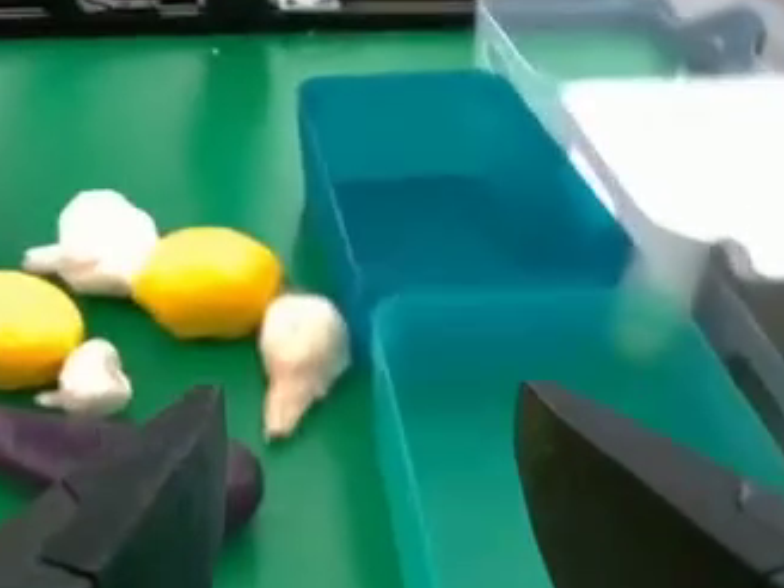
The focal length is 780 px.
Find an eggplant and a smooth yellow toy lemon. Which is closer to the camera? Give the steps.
Eggplant: at (37, 445), depth ≈ 29.9 cm
Smooth yellow toy lemon: at (5, 321), depth ≈ 33.4 cm
Comparison: 29.9 < 33.4
Answer: eggplant
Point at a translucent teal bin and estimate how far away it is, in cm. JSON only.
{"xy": [467, 343], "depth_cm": 32.5}
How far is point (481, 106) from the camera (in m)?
0.469
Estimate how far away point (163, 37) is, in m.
0.664
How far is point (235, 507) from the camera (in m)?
0.280
